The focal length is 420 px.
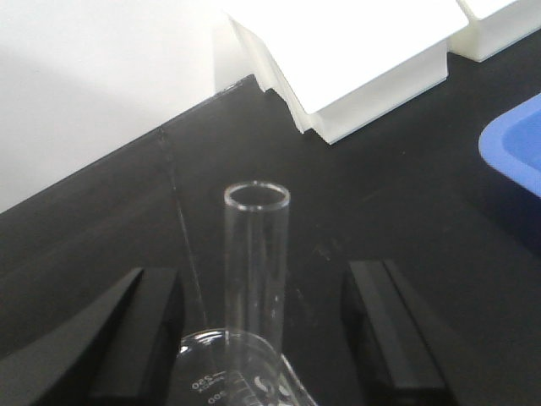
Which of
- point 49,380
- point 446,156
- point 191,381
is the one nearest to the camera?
point 49,380

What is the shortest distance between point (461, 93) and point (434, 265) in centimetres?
18.6

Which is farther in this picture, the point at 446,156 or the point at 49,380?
the point at 446,156

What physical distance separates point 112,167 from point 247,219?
510 mm

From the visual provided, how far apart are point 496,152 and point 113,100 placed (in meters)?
0.481

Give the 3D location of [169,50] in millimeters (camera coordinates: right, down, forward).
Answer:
(-127, -183, 567)

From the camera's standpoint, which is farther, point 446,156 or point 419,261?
point 446,156

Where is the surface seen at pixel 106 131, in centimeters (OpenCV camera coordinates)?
(-22.3, -7.8, 59.6)

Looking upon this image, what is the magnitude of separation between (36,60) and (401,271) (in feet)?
1.648

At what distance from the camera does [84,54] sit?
54.1 cm

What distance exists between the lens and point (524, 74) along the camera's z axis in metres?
0.356

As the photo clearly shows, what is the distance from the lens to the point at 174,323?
0.323 feet

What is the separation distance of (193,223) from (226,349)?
0.246m

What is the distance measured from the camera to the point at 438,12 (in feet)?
1.152

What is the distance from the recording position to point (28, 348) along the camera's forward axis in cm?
7.4

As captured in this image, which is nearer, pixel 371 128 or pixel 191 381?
pixel 191 381

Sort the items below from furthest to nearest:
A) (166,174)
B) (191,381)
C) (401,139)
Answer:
(166,174) > (401,139) > (191,381)

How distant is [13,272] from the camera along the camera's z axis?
478 millimetres

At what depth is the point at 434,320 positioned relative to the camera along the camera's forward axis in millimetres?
88

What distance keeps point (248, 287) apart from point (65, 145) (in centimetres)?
54.5

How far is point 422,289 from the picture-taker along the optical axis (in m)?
0.250

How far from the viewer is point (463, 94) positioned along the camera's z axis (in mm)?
370

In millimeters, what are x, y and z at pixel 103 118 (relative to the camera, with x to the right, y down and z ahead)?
(-223, -94, 586)
